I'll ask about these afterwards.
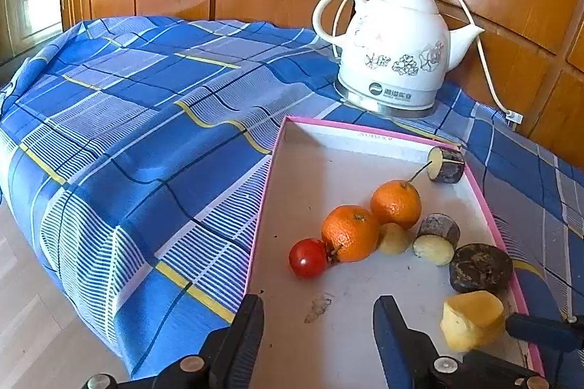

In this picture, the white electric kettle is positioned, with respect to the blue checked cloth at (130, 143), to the right.
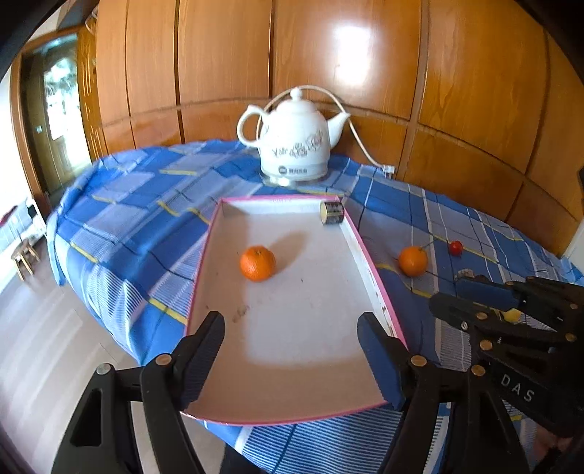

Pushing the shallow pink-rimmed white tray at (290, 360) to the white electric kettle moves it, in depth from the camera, farther
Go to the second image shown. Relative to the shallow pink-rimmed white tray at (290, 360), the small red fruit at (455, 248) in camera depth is farther.
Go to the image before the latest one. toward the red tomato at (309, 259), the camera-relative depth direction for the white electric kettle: closer
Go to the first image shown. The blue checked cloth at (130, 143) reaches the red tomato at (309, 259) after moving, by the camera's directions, 17.8 centimeters right, 9.9 centimeters down and 7.0 centimeters back.
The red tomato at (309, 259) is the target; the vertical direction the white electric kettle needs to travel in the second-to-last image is down.
